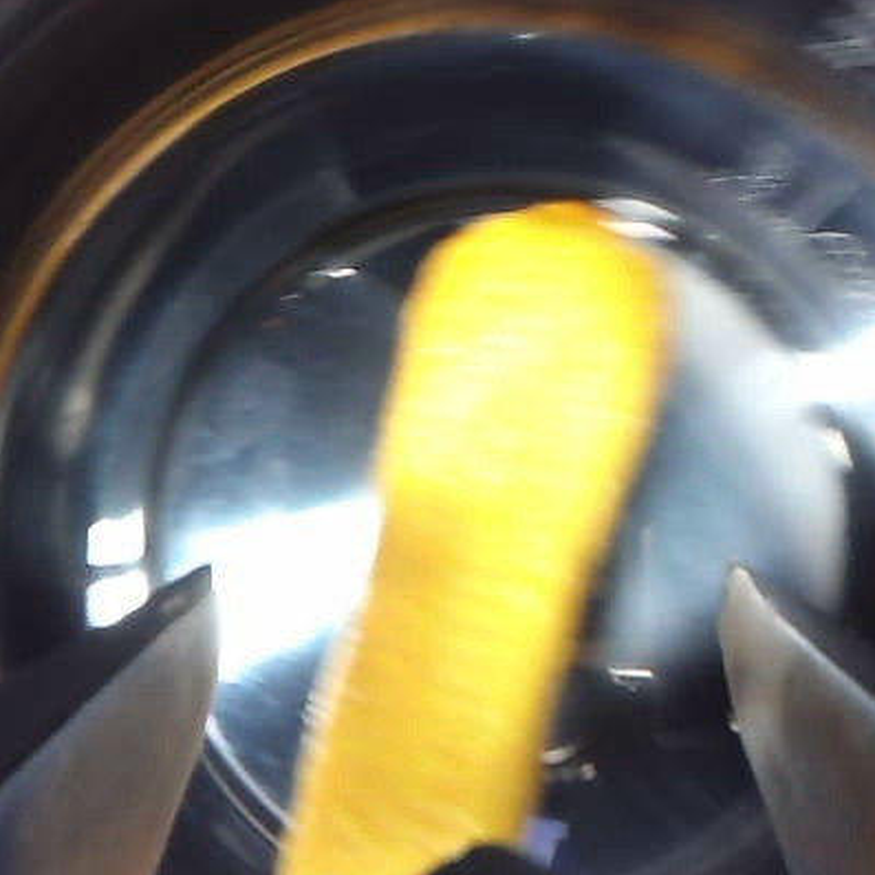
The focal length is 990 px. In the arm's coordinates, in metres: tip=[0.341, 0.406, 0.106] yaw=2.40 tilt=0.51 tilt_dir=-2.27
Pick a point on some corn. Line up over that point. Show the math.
Corn: at (490, 558)
Where the gripper would land: (472, 590)
Gap right in the image ≈ 0.002 m
Gap up in the image ≈ 0.005 m
Image right, in the arm's axes = (cos(yaw), sin(yaw)) = (cos(2.40), sin(2.40)) = (-0.737, 0.675)
Image up, in the arm's axes = (-sin(yaw), cos(yaw)) = (-0.675, -0.737)
Move = gap right × image right + gap up × image up = 0.002 × (-0.737, 0.675) + 0.005 × (-0.675, -0.737) = (-0.005, -0.002) m
Target = tip + move = (0.341, 0.406) + (-0.005, -0.002) = (0.336, 0.404) m
Length of the move = √((-0.005)² + (-0.002)²) = 0.005 m
Lined up before moving (within 0.02 m)? 0.005 < 0.02, so yes
